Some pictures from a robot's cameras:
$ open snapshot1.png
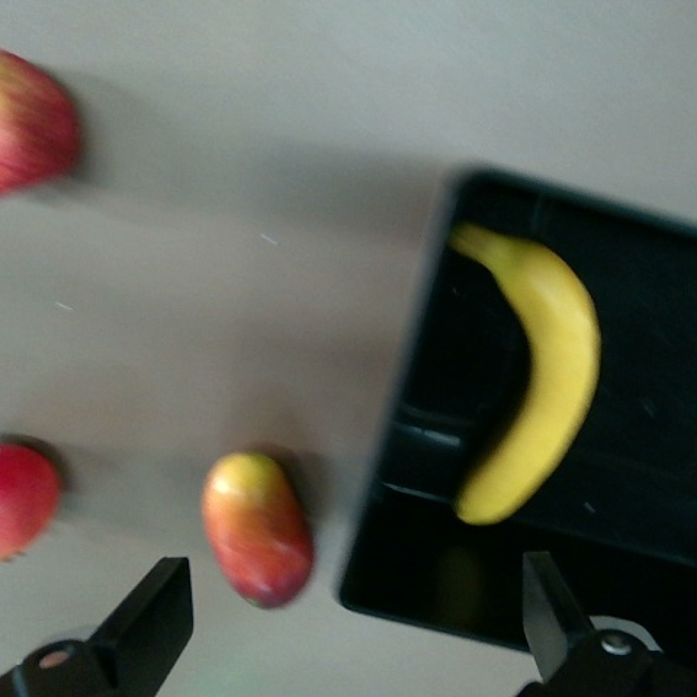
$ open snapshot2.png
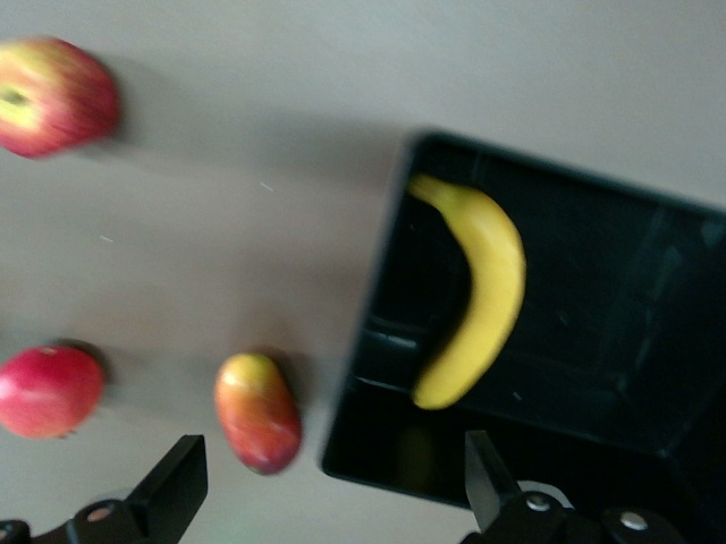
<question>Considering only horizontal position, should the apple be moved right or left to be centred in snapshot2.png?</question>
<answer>Right</answer>
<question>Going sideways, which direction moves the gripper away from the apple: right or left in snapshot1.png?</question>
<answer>Right</answer>
